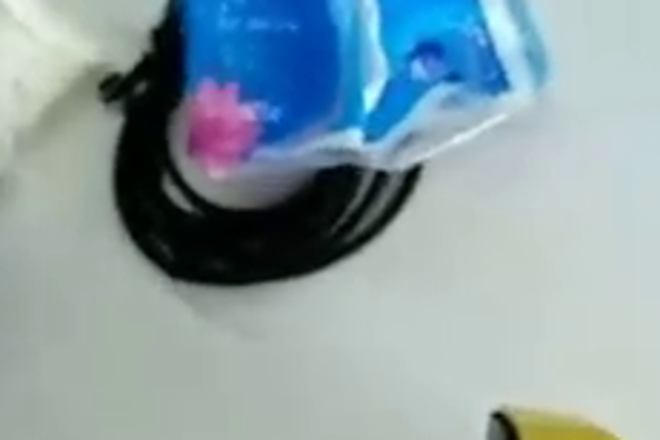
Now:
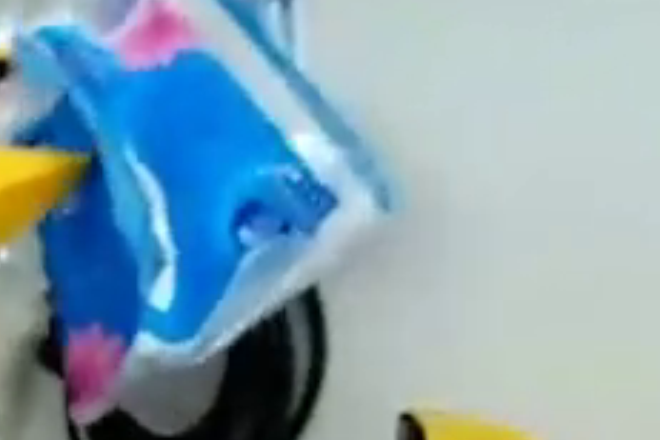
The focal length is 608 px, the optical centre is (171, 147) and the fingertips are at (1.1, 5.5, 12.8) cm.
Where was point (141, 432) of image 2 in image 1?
[188, 193]
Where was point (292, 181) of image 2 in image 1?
[478, 44]
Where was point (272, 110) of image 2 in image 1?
out of view
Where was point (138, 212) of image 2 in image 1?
[350, 6]
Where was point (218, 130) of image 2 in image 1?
out of view
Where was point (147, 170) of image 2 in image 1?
out of view
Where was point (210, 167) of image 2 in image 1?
out of view
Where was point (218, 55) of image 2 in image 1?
out of view
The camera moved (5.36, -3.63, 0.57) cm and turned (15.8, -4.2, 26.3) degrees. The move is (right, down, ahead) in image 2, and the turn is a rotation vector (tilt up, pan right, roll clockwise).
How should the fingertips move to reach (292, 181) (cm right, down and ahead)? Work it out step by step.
Same point in image 1: (478, 44)
Lens distortion: too large to triangulate
Depth by eye ≈ 14.8 cm
Right of the camera = (x - centre x) × depth / focal length = (292 - 171) × 14.8 / 608 = 2.9 cm
Down from the camera = (y - centre y) × depth / focal length = (181 - 147) × 14.8 / 608 = 0.8 cm
Offset = (right, down, depth) - fingertips = (2.9, 0.8, 14.8) - (1.1, 5.5, 12.8) = (1.8, -4.7, 2.0) cm
Between the fingers? no
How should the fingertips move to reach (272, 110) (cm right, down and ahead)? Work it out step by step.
Same point in image 1: out of view, so can't triangulate
Depth by eye ≈ 15.9 cm
Right of the camera = (x - centre x) × depth / focal length = (272 - 171) × 15.9 / 608 = 2.6 cm
Down from the camera = (y - centre y) × depth / focal length = (110 - 147) × 15.9 / 608 = -1.0 cm
Offset = (right, down, depth) - fingertips = (2.6, -1.0, 15.9) - (1.1, 5.5, 12.8) = (1.5, -6.5, 3.1) cm
Between the fingers? no
